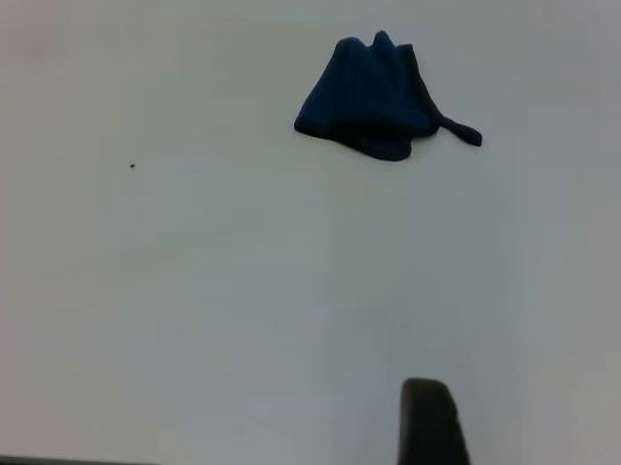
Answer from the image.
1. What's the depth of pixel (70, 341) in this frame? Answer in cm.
51.1 centimeters.
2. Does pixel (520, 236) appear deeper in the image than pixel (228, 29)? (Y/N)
N.
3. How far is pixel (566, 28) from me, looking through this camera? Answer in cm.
68.1 centimeters.
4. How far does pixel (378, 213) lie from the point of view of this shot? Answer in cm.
56.9 centimeters.
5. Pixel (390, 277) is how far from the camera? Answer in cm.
53.8 centimeters.
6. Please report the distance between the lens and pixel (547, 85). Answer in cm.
64.2 centimeters.
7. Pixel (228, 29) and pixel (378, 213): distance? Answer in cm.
25.2 centimeters.
